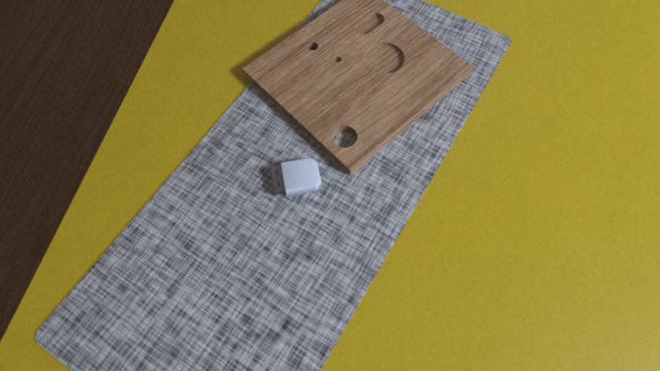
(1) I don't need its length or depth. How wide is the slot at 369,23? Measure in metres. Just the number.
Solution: 0.019
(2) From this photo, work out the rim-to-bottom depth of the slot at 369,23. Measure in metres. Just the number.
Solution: 0.005
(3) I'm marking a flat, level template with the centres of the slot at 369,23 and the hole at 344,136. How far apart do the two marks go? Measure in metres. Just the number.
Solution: 0.153
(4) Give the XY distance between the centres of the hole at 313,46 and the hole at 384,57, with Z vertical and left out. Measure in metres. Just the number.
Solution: 0.080
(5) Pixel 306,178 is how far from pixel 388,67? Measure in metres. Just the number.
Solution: 0.160
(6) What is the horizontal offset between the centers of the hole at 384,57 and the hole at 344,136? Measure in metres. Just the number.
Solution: 0.109
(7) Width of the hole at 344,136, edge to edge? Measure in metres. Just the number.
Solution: 0.025
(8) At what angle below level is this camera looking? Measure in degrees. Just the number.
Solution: 65
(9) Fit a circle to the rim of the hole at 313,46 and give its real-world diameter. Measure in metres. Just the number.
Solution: 0.012
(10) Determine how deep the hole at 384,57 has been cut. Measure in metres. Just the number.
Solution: 0.004
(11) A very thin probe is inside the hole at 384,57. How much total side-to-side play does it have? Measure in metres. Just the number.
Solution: 0.043
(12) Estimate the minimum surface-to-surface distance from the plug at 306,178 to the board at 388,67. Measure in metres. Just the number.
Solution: 0.016
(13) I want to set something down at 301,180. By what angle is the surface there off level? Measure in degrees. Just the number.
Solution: 0
